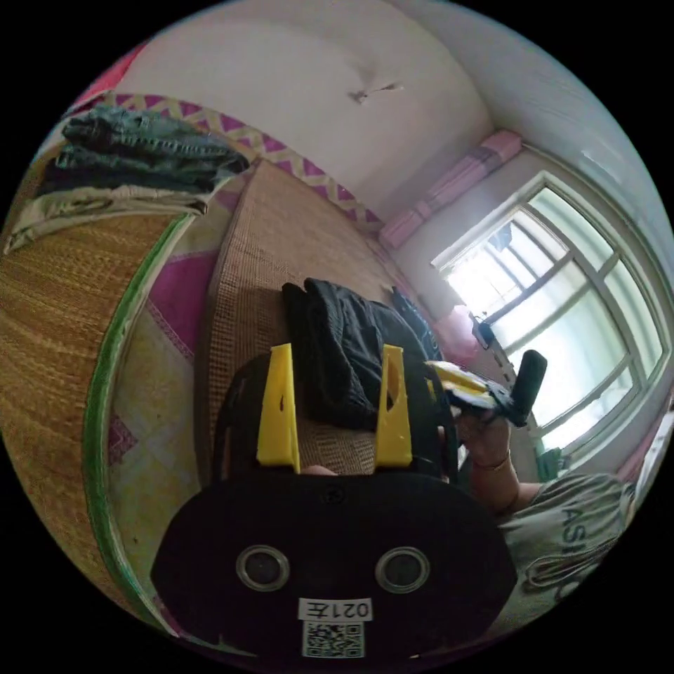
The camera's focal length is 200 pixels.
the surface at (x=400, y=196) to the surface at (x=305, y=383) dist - 2456 mm.
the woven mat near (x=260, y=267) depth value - 360 mm.
